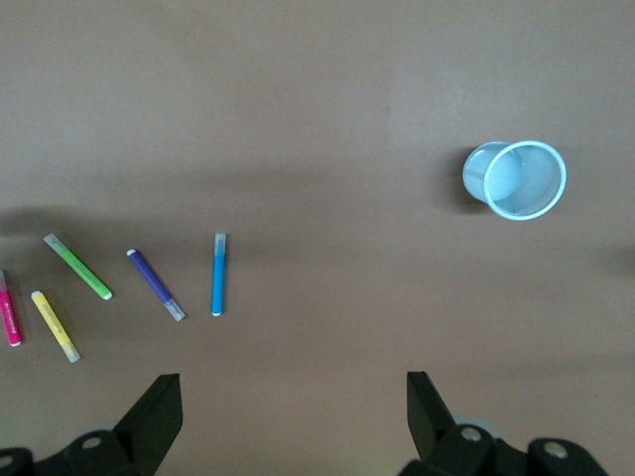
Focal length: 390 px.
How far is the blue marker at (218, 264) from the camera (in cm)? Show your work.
Physical size ≈ 13.0 cm
Edge pixels: (216, 315), (220, 233)
Size in the image = sqrt((220 - 216)^2 + (315 - 233)^2) = 82 px
Depth = focal length * physical size / size in the image = 390 * 13.0 / 82 = 61.8 cm
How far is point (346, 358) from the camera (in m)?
0.61
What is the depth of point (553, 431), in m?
0.61
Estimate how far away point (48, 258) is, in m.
0.61
